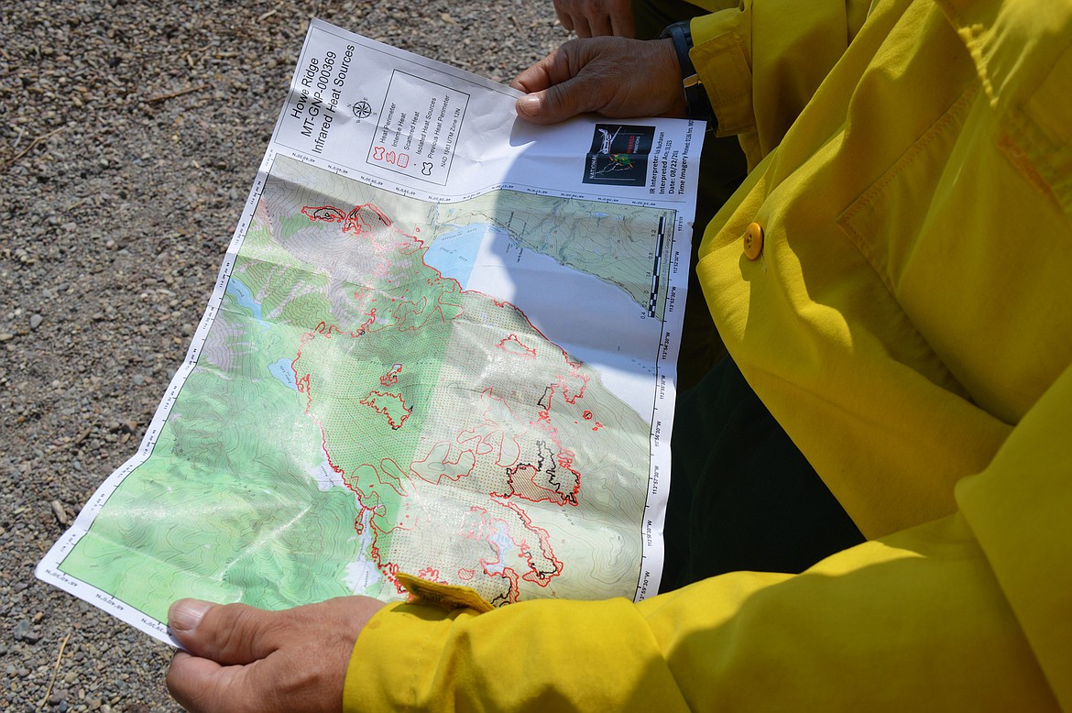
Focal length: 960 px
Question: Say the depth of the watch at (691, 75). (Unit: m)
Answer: 0.723 metres

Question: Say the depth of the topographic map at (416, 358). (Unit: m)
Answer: 0.642 metres

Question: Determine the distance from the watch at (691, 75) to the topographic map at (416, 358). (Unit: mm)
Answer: 300 millimetres

